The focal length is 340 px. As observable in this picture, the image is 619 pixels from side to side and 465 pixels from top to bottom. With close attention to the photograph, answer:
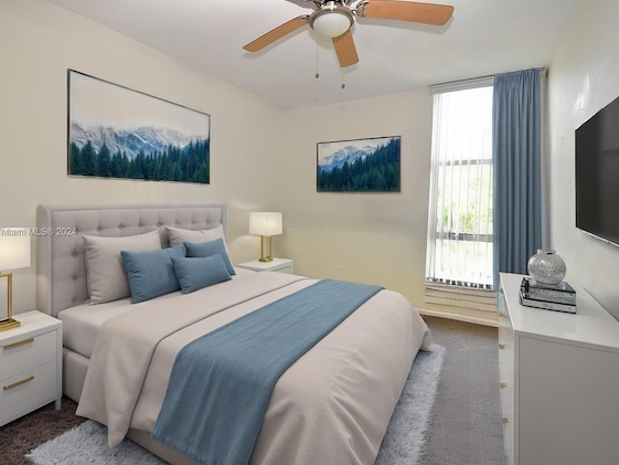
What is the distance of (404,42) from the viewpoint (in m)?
2.82

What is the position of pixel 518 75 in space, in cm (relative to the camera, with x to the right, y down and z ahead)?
(202, -152, 340)

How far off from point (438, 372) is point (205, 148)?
2.95 metres

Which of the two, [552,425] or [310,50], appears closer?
[552,425]

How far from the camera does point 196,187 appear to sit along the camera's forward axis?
341cm

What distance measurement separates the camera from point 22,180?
6.94 feet

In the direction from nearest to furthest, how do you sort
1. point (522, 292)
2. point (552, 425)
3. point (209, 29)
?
point (552, 425) → point (522, 292) → point (209, 29)

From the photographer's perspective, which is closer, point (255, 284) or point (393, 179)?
point (255, 284)

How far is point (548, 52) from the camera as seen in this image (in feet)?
9.91

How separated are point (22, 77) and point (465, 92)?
3918mm

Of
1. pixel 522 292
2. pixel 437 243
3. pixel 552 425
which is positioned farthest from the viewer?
pixel 437 243

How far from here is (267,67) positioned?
132 inches

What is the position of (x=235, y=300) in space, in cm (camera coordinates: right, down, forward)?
(-51, 47, 232)

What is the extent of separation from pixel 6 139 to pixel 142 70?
1.22m

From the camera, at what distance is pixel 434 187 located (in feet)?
12.8

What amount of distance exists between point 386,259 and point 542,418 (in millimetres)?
2842

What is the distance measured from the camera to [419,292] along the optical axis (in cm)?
405

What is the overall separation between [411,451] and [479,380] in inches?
41.8

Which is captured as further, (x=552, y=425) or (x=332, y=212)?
(x=332, y=212)

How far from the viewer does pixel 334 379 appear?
143cm

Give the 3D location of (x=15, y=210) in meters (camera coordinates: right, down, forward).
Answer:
(-1.88, -0.14, 2.08)

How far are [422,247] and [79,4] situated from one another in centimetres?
378

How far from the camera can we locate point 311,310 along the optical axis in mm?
2165
